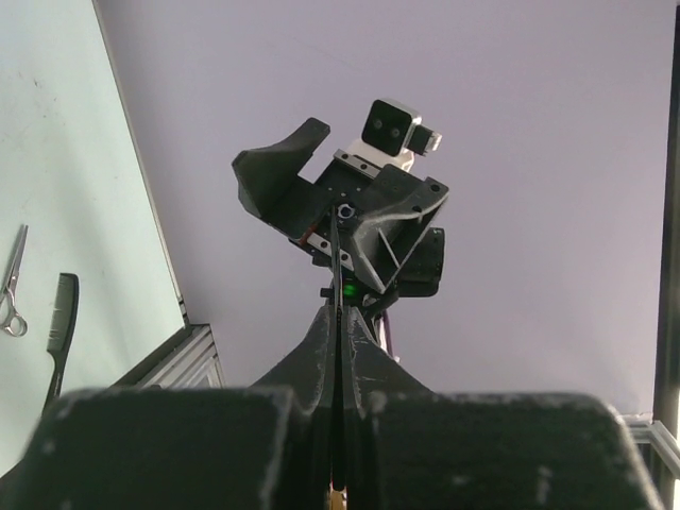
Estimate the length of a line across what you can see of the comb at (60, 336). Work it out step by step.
True size ≈ 18.0 cm
Opposite edges: (49, 402), (71, 274)
Apparent size = √((71 − 49)² + (402 − 274)²) = 130 px
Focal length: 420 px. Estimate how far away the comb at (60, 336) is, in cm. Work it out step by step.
Distance from the camera = focal length × true size / apparent size = 420 × 18.0 / 130 = 58.2 cm
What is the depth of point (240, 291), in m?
0.913
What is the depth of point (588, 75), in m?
0.695
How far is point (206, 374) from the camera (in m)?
0.919
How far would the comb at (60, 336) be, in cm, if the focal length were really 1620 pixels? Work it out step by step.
Distance from the camera = focal length × true size / apparent size = 1620 × 18.0 / 130 = 224.3 cm
